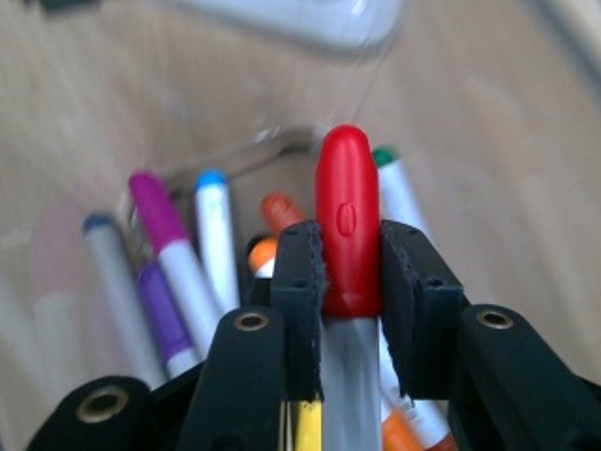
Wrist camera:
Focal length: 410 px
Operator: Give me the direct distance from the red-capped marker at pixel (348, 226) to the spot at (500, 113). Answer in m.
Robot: 0.22 metres
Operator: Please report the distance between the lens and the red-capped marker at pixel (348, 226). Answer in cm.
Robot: 9 centimetres
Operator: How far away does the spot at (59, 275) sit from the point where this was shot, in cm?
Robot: 20 centimetres
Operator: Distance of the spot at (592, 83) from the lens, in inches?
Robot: 11 inches
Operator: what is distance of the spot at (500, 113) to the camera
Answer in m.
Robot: 0.26 metres
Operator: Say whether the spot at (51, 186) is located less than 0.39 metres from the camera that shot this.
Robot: yes
